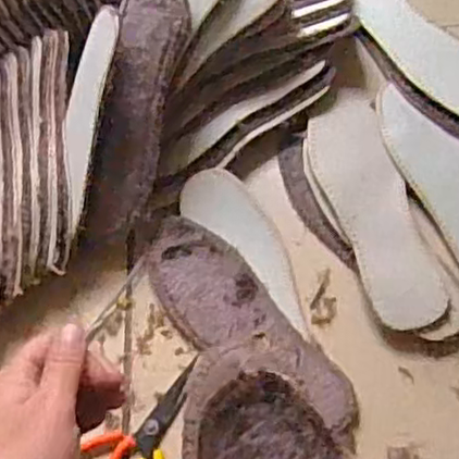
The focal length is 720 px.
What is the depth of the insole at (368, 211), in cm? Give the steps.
Opposite edges: (330, 106), (422, 330)
Real size ≈ 22.9 cm
Apparent size = √((422 − 330)² + (330 − 106)²) = 242 px
Depth = focal length × real size / apparent size = 720 × 22.9 / 242 = 68.1 cm
